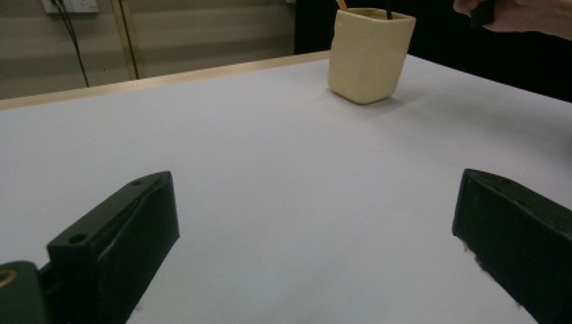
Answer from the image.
> When you look at this photo, can you tell me which of the two, the spot at pixel [379, 186] or the spot at pixel [443, 142], is positioned farther away from the camera that took it?
A: the spot at pixel [379, 186] B: the spot at pixel [443, 142]
B
> the depth at the spot at pixel [281, 24]?
A: 224 millimetres B: 905 millimetres C: 450 millimetres D: 1817 millimetres
D
> Between the spot at pixel [120, 227] and the spot at pixel [379, 186], how far is it?
A: 239 millimetres B: 121 millimetres C: 471 millimetres D: 929 millimetres
A
> the depth at the spot at pixel [542, 294]?
A: 69 millimetres B: 42 millimetres
A
> I'd like the distance from the camera to the spot at pixel [154, 289].
A: 173 millimetres B: 317 millimetres
A
> between the spot at pixel [120, 227] and the spot at pixel [426, 93] which is further from camera
A: the spot at pixel [120, 227] B: the spot at pixel [426, 93]
B
